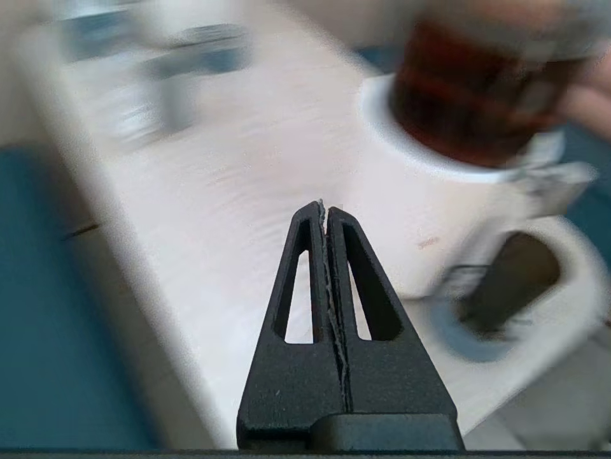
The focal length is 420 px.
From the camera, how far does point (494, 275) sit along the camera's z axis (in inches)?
19.02

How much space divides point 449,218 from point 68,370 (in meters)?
0.708

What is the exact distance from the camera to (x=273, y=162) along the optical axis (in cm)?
74.6

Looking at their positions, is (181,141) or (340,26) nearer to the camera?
(181,141)

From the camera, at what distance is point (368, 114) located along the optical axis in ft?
1.556

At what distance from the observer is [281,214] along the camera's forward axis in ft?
2.189

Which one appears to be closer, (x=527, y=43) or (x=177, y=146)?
(x=527, y=43)

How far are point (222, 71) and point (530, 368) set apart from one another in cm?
80.3

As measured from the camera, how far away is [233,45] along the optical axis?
90.2 centimetres

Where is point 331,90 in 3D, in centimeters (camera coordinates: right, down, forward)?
(5.6, -30.5, 92.2)

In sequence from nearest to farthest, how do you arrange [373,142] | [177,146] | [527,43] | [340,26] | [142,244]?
[527,43]
[373,142]
[142,244]
[177,146]
[340,26]

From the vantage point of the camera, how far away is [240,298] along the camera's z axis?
21.99 inches

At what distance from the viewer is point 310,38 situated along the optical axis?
1.068m

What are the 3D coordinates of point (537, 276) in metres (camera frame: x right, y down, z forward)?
(0.253, 0.051, 0.464)

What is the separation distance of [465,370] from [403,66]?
0.376 m

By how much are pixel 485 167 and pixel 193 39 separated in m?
0.773

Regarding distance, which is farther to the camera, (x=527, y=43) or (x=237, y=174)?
(x=237, y=174)

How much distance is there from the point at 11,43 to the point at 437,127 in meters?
1.091

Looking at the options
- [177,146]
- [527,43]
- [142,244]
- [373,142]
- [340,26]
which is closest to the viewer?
[527,43]

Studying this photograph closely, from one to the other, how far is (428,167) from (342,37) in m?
1.250

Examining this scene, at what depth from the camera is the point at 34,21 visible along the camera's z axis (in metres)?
0.987

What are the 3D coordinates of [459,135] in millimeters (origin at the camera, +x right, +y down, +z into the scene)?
(148, -91, 409)

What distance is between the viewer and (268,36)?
1.053m
